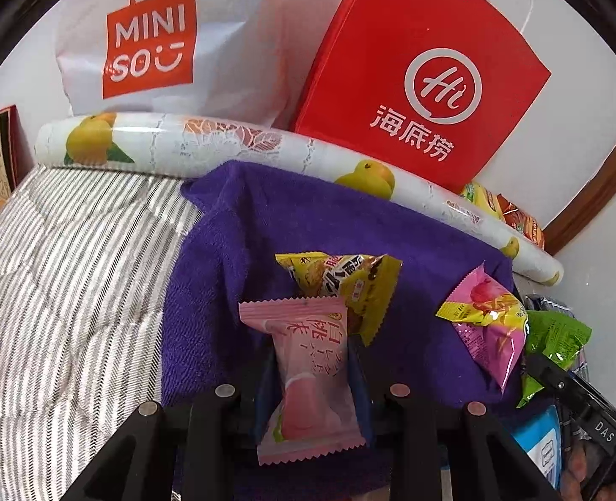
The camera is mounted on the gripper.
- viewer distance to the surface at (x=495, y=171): 383 mm
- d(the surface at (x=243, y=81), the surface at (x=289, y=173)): 94 mm
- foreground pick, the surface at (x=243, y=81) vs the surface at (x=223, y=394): the surface at (x=223, y=394)
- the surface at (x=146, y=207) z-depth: 176 mm
